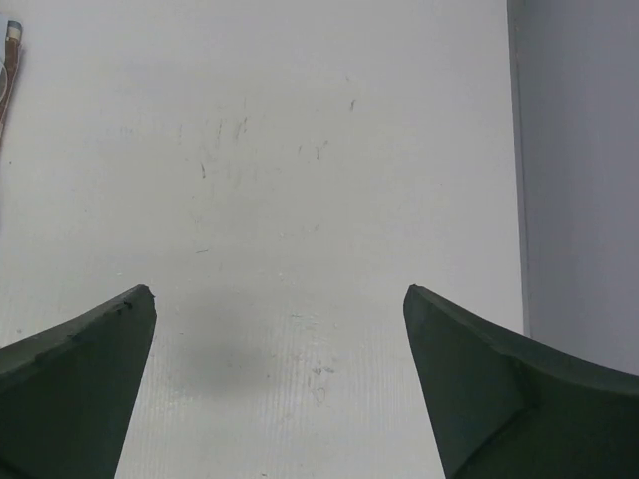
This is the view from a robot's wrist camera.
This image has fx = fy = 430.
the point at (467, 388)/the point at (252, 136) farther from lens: the point at (252, 136)
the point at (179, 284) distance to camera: 327 mm
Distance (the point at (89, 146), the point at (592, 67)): 441 mm
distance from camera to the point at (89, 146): 333 mm
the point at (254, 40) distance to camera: 391 mm
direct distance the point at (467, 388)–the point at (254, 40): 373 mm
